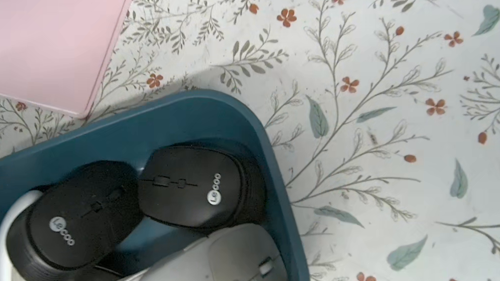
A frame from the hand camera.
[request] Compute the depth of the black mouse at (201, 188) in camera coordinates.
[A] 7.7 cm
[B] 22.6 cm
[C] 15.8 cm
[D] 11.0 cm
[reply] B
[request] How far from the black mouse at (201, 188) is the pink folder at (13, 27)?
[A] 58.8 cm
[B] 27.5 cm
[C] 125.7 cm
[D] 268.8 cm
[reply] B
